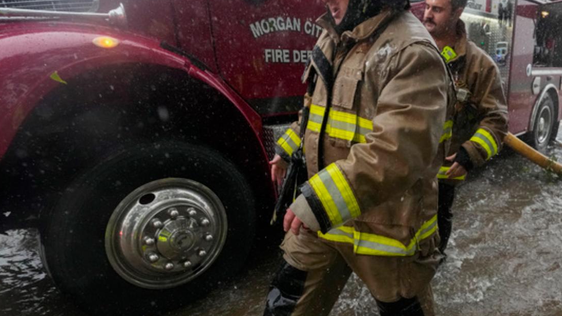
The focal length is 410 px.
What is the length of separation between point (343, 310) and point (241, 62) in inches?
63.4

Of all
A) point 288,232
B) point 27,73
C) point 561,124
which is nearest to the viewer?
point 288,232

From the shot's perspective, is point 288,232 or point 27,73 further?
point 27,73

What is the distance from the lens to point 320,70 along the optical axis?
61.6 inches

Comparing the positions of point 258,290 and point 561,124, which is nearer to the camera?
point 258,290

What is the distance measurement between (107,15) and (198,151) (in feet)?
2.62

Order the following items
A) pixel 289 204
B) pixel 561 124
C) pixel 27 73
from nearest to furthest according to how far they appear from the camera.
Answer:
pixel 27 73 → pixel 289 204 → pixel 561 124

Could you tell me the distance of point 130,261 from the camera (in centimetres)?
220

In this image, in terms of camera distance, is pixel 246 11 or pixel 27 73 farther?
pixel 246 11

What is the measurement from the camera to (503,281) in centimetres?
246

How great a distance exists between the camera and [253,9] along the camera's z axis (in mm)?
2549

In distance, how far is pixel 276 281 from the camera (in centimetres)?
174

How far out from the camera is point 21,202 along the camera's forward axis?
226 centimetres

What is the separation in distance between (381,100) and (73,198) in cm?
152

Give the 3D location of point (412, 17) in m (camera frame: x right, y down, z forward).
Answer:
(0.50, -0.53, 1.47)

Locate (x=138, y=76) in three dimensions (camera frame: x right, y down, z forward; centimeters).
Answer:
(-68, -41, 220)

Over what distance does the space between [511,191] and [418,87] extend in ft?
11.7

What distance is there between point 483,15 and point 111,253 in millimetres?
4072

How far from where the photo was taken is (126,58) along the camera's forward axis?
2043 millimetres

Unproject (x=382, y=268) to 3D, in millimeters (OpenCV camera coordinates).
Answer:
(407, 436, 1564)

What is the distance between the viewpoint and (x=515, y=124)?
4593 mm

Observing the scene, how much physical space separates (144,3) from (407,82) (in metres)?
1.65

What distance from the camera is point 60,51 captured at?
1925 millimetres
